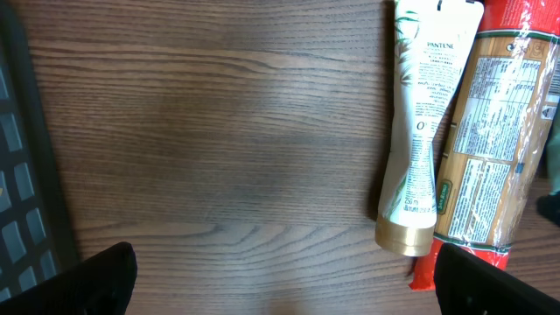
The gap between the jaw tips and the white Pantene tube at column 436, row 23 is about 222 mm.
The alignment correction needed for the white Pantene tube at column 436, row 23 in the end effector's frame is 121 mm right and 70 mm up.
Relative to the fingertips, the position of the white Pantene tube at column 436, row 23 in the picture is higher.
